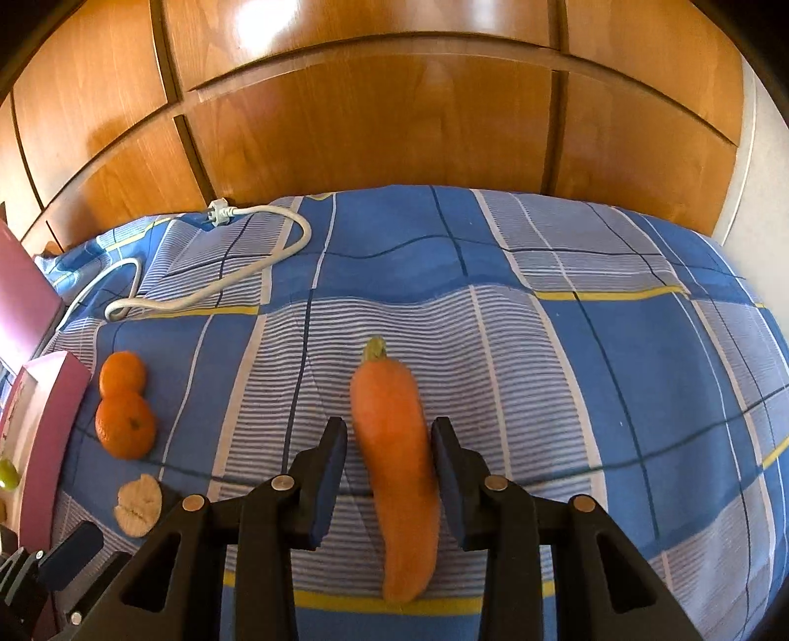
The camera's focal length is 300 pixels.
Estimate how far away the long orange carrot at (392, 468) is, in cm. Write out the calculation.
Real size ≈ 2.4 cm
Edges: (367, 473), (433, 462)
Size in the image = √((433 - 367)² + (473 - 462)²) = 67 px
Distance from the camera = focal length × real size / size in the image = 300 × 2.4 / 67 = 10.7 cm
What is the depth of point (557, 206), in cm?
24.0
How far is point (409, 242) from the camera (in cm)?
20.5
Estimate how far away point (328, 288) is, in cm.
18.5
